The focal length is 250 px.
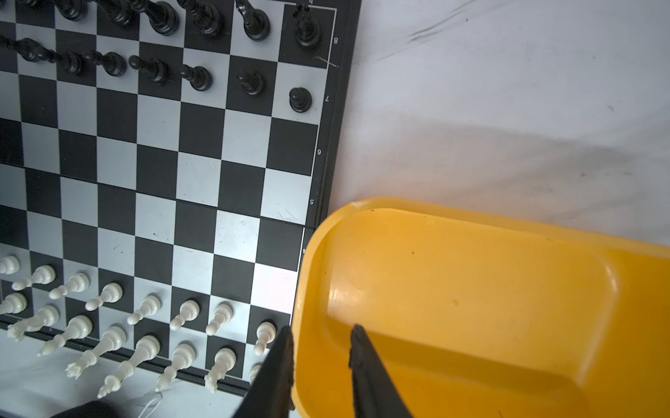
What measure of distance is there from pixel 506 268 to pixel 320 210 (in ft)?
0.50

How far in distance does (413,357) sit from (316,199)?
158 millimetres

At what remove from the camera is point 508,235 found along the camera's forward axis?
0.20m

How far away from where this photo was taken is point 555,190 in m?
0.20

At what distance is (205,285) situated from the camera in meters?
0.21

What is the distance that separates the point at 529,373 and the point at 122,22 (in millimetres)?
410

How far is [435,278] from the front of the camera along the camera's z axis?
8.38 inches

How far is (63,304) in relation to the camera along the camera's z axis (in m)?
0.22

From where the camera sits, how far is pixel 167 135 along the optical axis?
18.4 cm

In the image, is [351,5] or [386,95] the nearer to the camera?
[351,5]

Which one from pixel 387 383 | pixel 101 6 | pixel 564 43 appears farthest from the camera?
pixel 564 43

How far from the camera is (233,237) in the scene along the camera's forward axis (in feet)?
0.65

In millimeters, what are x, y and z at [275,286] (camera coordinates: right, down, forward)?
(-50, 59, 204)

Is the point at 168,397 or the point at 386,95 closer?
the point at 386,95

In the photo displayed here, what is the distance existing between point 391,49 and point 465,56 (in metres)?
0.05

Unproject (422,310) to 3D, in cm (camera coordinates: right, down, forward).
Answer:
(7.2, 7.9, 21.9)

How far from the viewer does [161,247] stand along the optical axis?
0.20m

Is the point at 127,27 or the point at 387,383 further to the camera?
the point at 127,27

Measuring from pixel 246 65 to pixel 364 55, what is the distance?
87mm

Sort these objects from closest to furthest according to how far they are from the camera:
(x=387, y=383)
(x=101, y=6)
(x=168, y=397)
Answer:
(x=387, y=383) < (x=101, y=6) < (x=168, y=397)

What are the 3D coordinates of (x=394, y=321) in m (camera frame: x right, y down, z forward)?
(0.050, 0.090, 0.223)

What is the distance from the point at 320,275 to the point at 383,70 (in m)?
0.16

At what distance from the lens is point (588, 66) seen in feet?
0.59
